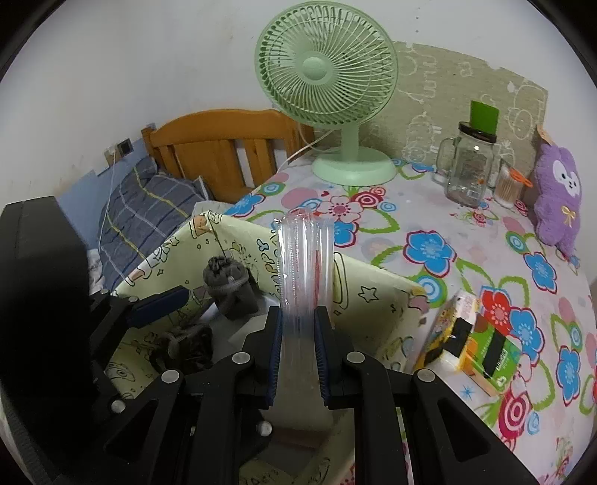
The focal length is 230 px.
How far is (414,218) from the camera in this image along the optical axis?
1.021 ft

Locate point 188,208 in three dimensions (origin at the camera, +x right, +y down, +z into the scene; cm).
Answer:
(-39.2, -17.2, 76.2)

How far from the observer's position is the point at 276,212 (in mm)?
359

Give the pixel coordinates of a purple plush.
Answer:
[558,198]

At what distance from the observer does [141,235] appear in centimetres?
69.3

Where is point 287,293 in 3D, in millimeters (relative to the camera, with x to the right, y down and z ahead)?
(-5, 22, 134)

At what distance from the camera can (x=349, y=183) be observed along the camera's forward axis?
0.390 m

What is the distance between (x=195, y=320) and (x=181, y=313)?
0.022 meters

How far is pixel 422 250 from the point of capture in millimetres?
265

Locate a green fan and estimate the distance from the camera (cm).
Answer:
[328, 75], 23.2 cm

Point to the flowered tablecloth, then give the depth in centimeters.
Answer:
(429, 231), 28.7 centimeters

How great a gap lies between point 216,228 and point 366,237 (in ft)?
0.623

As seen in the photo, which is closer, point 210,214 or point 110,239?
point 210,214

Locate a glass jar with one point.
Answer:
(470, 172)

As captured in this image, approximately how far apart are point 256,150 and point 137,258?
0.544m

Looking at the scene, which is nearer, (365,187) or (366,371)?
(366,371)

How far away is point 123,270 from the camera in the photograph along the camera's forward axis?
2.097 feet

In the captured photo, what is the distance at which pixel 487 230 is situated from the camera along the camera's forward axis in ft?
0.902

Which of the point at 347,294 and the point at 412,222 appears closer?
the point at 347,294

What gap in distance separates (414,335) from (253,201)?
348 mm

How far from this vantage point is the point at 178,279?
191 millimetres
